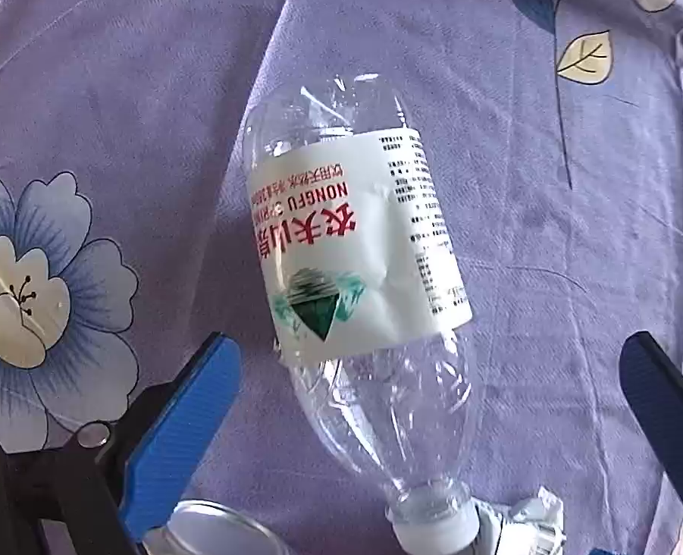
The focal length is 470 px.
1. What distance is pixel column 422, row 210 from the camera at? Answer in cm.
14.2 cm
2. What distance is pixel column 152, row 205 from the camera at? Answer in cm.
19.0 cm
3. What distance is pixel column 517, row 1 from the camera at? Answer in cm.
20.9 cm
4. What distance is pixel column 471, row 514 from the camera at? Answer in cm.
15.5 cm
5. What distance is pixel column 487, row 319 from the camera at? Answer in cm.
19.6 cm
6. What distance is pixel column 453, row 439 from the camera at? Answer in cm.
15.2 cm
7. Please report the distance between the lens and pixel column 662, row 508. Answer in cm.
19.4 cm
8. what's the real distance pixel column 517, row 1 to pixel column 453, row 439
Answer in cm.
22.2 cm
